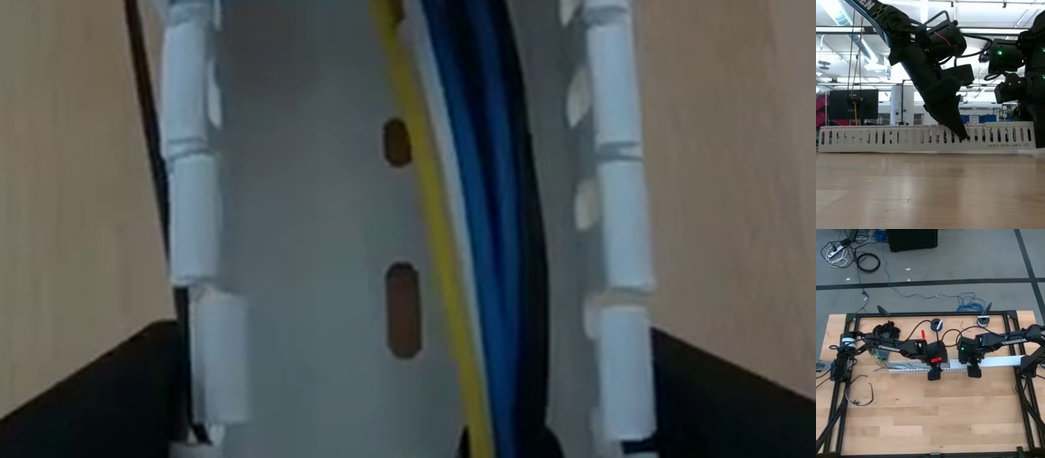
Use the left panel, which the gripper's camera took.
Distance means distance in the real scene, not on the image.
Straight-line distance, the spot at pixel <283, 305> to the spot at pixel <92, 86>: forty-eight millimetres.
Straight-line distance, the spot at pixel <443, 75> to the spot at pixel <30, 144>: seventy-one millimetres.
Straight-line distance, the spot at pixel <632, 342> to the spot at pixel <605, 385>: five millimetres.
